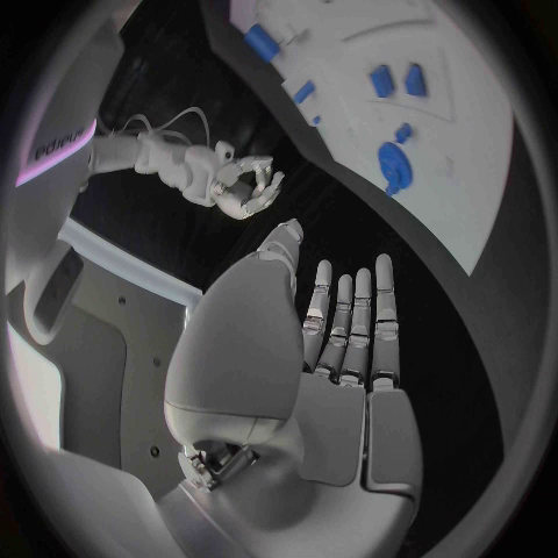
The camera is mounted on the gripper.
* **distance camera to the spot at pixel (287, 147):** 103.8 cm.
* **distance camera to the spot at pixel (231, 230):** 133.6 cm.
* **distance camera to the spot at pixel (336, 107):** 19.1 cm.
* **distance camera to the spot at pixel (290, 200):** 98.7 cm.
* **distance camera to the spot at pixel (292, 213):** 94.1 cm.
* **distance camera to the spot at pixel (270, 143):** 100.5 cm.
